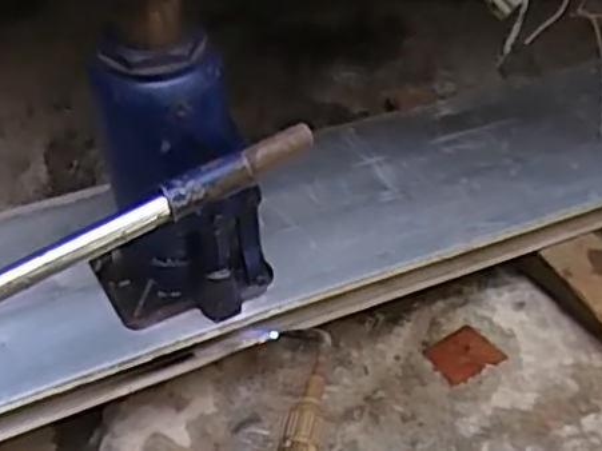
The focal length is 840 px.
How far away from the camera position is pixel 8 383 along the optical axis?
0.60 meters

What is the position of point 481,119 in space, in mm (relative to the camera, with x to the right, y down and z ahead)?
(182, -107, 840)

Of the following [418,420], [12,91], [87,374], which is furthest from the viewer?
[12,91]

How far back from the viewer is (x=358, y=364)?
2.364 feet

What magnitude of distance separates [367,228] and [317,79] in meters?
0.45

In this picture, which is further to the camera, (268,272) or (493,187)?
(493,187)

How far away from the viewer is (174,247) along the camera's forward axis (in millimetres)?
642

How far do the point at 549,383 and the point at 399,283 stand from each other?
0.15m

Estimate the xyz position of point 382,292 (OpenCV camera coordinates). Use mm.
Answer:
(67, 56, 690)

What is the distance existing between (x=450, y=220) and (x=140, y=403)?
0.31 metres

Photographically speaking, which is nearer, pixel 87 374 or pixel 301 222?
pixel 87 374

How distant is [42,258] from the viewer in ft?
1.76

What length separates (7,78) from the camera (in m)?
1.24

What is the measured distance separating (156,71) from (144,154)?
6.0cm

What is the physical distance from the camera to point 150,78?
54.8cm

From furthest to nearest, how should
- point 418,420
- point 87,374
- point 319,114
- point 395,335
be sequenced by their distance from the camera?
point 319,114 > point 395,335 > point 418,420 > point 87,374

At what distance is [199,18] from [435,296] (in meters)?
0.61

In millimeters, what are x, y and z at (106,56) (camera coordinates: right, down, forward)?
(-128, -111, 555)

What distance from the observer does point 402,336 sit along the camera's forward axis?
2.442 ft

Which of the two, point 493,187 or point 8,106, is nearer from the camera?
point 493,187

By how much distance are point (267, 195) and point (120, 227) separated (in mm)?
217

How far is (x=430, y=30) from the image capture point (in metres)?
1.18

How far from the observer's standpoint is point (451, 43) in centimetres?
114.9
